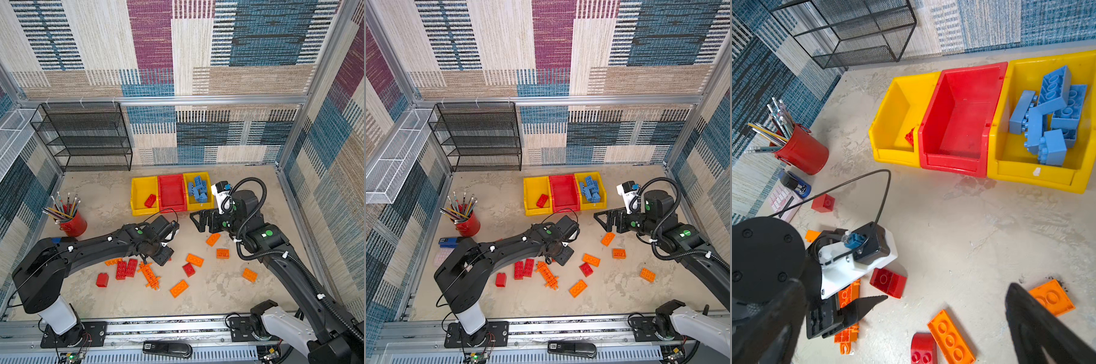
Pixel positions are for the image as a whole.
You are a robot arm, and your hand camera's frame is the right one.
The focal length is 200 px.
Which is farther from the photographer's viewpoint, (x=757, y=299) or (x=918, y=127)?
(x=918, y=127)

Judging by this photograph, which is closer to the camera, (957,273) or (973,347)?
(973,347)

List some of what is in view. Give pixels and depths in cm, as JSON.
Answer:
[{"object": "square orange brick", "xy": [1051, 297], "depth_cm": 26.0}]

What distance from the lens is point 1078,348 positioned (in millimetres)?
63

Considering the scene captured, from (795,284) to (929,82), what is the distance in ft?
1.399

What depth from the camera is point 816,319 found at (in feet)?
0.776

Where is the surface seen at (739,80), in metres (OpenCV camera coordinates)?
(-0.511, -0.277, 0.573)

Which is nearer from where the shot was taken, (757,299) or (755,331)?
(755,331)

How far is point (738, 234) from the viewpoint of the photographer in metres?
0.143

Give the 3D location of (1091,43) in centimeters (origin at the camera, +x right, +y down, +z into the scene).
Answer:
(34.0, -24.9, 40.5)

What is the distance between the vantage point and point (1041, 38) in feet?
1.470

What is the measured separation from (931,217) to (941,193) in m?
0.046

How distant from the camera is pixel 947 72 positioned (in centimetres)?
39.6

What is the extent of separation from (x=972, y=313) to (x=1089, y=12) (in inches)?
20.69

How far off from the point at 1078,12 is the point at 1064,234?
0.387m

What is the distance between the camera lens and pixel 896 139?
0.497 m

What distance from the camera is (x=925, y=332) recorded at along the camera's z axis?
0.306m

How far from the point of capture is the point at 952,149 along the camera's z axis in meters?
0.414
